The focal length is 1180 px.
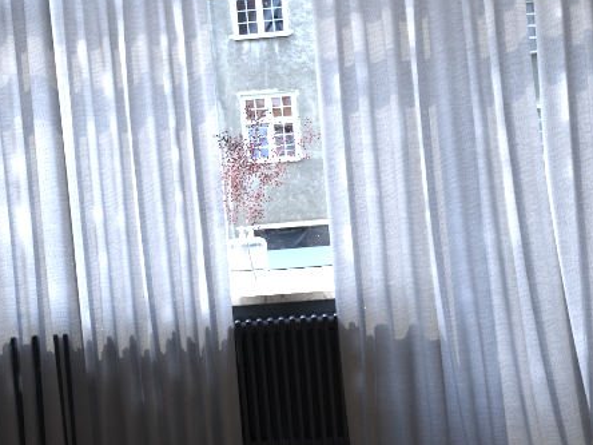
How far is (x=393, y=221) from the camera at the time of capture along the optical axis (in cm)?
493

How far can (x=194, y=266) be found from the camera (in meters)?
4.92

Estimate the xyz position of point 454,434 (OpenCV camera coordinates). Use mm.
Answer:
(646, 876, 5012)

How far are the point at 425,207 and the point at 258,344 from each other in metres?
0.90

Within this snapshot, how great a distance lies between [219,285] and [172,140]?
0.64 m

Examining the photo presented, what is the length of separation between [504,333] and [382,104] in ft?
3.46

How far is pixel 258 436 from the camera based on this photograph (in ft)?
16.6

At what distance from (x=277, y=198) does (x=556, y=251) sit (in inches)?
48.1

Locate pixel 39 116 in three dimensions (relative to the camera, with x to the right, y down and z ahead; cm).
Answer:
(-110, -45, 497)

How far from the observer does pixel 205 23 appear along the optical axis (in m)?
4.93

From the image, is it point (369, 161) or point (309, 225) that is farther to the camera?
point (309, 225)

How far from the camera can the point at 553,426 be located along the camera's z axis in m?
4.99

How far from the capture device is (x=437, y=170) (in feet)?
16.1

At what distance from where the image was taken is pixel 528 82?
4.92m

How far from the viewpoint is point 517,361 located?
16.1ft

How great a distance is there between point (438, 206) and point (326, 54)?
772 mm

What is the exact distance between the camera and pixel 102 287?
4.99 metres

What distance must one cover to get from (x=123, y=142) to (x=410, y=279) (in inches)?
52.0

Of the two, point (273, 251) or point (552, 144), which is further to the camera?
point (273, 251)

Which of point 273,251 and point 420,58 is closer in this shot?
point 420,58

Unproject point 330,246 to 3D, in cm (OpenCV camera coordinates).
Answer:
(15, 11, 536)
